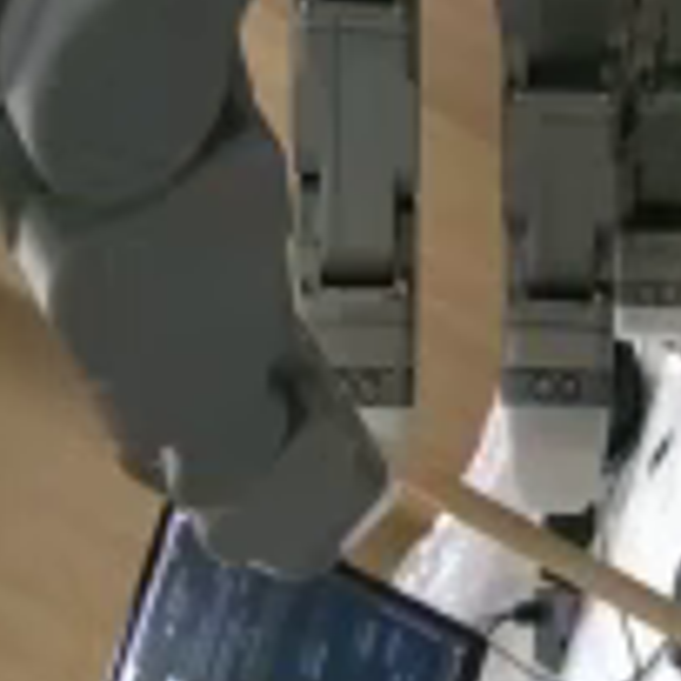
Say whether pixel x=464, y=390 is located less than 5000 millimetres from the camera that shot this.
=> yes
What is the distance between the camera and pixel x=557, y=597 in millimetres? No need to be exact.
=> Estimated at 900 millimetres.
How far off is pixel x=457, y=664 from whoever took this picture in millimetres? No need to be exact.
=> It's 836 millimetres away.
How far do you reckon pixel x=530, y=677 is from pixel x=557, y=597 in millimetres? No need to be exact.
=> roughly 89 millimetres
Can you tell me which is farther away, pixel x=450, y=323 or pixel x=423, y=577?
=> Pixel x=450, y=323 is further.
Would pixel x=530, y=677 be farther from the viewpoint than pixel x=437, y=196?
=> no
